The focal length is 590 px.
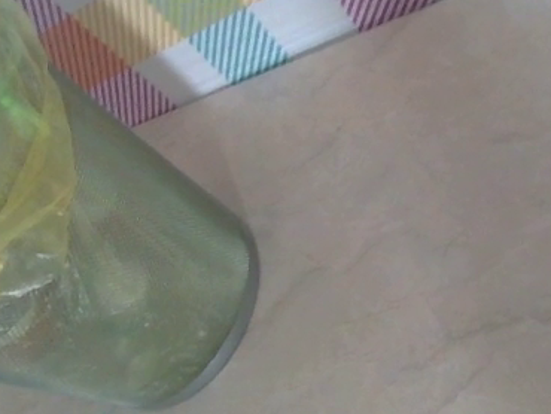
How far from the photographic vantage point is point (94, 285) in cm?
40.3

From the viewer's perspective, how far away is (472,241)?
16.83 inches

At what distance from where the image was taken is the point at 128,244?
0.41m

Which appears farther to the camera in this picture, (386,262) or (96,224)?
(386,262)

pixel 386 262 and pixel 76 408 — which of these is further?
pixel 76 408

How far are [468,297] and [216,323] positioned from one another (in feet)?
0.69

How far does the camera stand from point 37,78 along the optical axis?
0.36 metres

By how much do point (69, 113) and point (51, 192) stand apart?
5.3cm

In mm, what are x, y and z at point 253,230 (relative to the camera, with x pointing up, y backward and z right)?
(-23, -577, -20)

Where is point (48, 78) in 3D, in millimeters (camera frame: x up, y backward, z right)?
(76, -366, -134)

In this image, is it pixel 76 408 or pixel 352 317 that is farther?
pixel 76 408

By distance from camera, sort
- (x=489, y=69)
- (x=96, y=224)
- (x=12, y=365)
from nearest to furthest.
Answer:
(x=96, y=224) < (x=12, y=365) < (x=489, y=69)

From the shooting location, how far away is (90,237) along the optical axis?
1.263ft

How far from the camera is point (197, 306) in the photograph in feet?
1.56

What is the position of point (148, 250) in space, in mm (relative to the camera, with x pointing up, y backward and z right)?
(-32, -430, -91)

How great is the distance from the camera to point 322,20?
63.0 centimetres

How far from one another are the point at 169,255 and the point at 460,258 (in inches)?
8.62

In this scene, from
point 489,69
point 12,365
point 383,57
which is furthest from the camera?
point 383,57

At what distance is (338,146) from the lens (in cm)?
56.2

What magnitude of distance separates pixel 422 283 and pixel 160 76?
44.2 centimetres

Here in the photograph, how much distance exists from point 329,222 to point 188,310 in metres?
0.15

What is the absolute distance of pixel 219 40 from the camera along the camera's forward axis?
2.203 feet

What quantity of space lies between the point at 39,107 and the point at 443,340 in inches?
11.87
